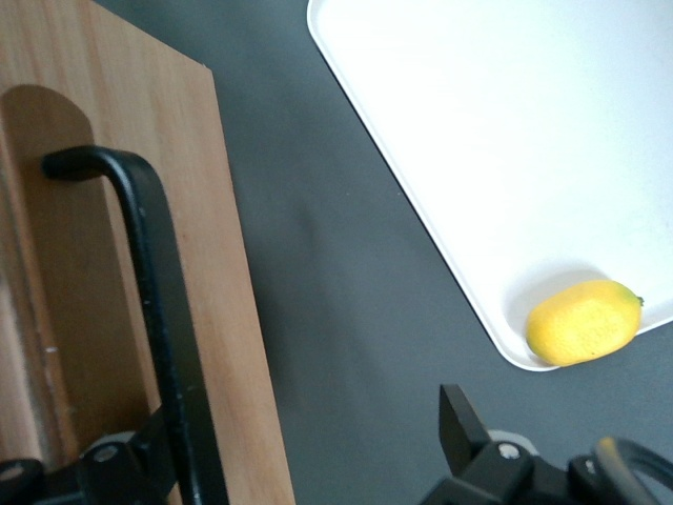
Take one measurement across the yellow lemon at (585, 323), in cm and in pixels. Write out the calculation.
Actual span: about 5.3 cm
Opposite edges: (573, 286), (597, 357)
Apparent span = sqrt((597 - 573)^2 + (357 - 286)^2) = 75 px
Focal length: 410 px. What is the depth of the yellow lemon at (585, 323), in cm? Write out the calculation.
Depth = focal length * actual span / apparent span = 410 * 5.3 / 75 = 29.0 cm
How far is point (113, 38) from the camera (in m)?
0.166
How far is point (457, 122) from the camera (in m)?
0.341
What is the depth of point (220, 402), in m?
0.183
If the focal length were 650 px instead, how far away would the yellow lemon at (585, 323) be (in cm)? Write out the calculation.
Depth = focal length * actual span / apparent span = 650 * 5.3 / 75 = 45.9 cm
